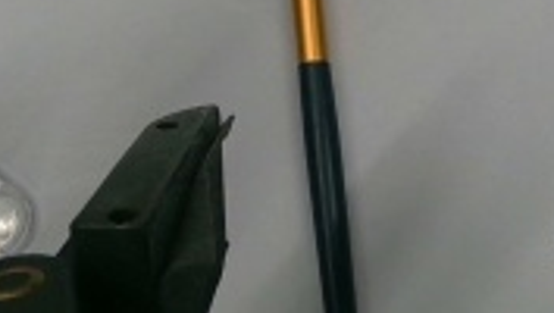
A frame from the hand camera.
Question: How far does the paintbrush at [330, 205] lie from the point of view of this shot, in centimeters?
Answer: 15.3 cm

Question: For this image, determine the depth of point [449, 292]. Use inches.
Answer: 5.9 in

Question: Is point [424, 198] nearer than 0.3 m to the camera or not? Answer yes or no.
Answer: yes

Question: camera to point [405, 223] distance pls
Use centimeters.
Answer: 15.4 cm

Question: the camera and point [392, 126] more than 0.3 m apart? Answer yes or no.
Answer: no

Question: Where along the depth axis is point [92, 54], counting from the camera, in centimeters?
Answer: 17.0 cm

